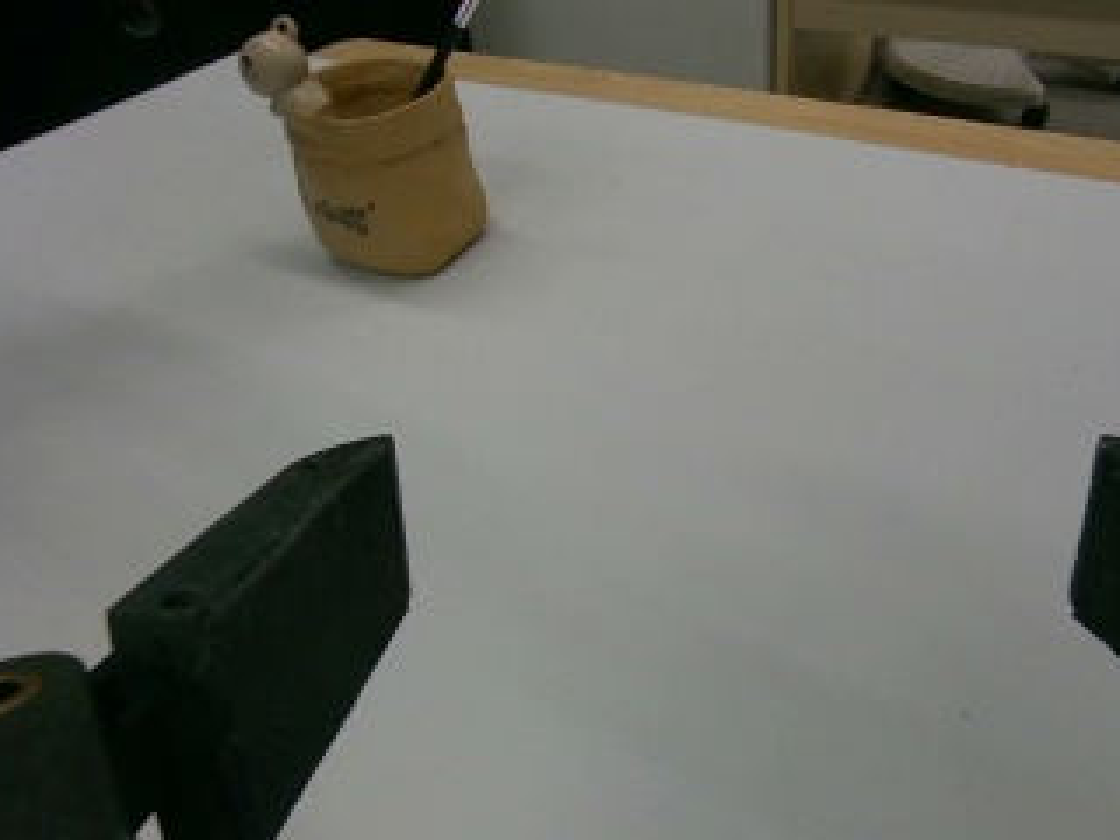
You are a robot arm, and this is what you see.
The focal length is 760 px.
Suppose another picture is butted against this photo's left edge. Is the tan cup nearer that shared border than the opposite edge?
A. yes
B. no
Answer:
A. yes
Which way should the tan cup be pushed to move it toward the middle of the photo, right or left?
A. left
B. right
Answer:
B. right
